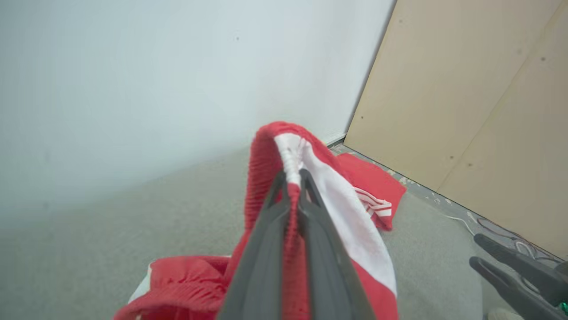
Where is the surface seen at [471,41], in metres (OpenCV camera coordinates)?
(0.663, -0.452, 0.724)

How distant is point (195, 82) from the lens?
0.49 m

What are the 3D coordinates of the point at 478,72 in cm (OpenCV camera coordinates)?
(69.5, -34.7, 73.9)

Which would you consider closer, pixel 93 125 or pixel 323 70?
pixel 93 125

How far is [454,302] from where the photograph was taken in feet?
1.02

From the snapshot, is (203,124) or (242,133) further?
(242,133)

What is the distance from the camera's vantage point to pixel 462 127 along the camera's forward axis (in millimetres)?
818

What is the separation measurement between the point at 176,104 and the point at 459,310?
25.31 inches

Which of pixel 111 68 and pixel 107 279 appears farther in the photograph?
pixel 111 68

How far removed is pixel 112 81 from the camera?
0.37m

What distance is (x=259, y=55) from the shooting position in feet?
1.97

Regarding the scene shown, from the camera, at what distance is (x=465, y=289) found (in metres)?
0.34

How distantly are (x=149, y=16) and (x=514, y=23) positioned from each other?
3.422 feet

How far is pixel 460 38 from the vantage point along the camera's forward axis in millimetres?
742

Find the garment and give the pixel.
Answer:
(346, 214)

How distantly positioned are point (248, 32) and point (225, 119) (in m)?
0.23

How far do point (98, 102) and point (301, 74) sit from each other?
2.008ft

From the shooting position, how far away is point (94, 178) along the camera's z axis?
0.41m

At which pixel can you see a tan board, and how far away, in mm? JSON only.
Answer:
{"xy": [479, 111], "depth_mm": 768}
